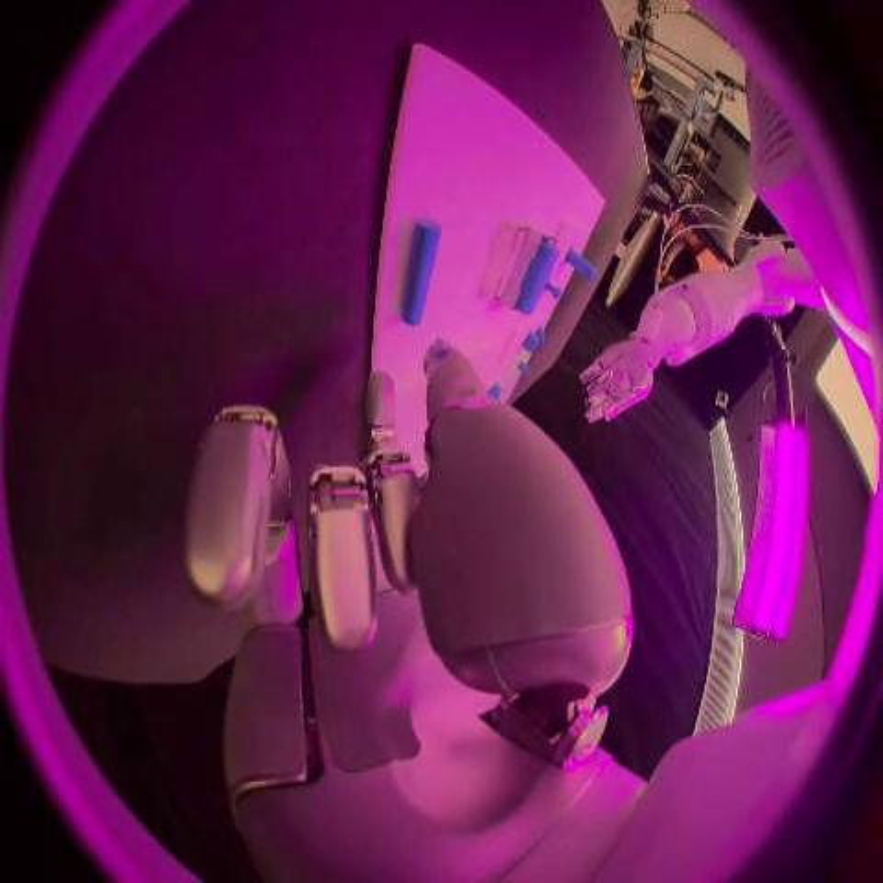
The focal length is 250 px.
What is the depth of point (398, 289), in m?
0.135
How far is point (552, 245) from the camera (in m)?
0.188
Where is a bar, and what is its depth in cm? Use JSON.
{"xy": [422, 271], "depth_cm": 11.9}
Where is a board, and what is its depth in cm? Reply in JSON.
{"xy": [477, 183], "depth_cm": 12.0}
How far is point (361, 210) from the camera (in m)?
0.092
